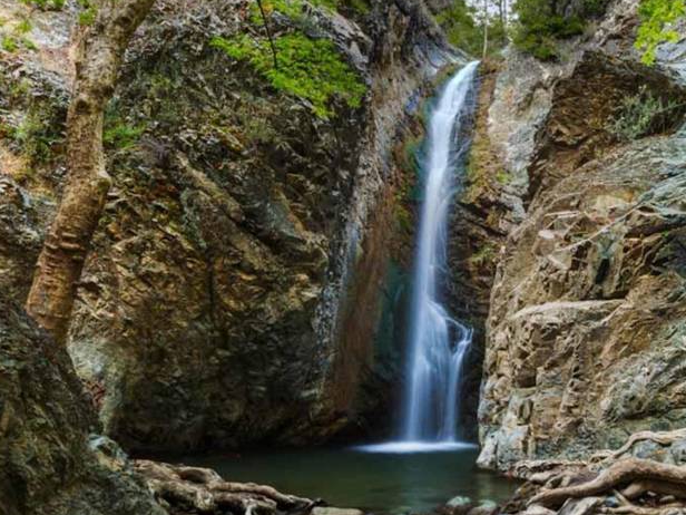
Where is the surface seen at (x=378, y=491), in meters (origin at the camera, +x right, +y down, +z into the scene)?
(0.61, 4.01, 8.90)

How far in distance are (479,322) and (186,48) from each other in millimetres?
11943

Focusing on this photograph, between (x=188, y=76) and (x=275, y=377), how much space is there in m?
7.34

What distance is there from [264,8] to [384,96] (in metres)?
12.6

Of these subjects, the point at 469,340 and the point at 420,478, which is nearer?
the point at 420,478

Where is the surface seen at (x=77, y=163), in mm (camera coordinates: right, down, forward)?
(-2183, -761, 4829)

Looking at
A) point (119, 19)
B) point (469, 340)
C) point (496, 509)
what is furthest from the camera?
point (469, 340)

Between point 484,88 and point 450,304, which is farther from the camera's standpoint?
point 484,88

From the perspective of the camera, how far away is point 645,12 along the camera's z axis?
630cm

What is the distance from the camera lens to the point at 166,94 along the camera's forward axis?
12.8 metres

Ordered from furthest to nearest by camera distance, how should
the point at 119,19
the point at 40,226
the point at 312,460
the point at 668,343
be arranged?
the point at 312,460 → the point at 40,226 → the point at 668,343 → the point at 119,19

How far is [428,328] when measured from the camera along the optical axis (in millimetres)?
18001

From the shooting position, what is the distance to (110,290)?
11185mm

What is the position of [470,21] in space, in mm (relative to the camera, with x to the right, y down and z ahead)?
(8227, -14832, 34684)

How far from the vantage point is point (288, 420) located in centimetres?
1420

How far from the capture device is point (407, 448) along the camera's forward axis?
48.4 ft

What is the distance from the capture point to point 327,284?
46.4ft

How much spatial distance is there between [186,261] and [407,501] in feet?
22.9

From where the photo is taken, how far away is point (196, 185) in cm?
1239

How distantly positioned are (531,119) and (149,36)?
1545cm

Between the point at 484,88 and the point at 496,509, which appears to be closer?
the point at 496,509

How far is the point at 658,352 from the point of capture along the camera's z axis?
8.53 metres

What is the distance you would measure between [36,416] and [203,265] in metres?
10.2
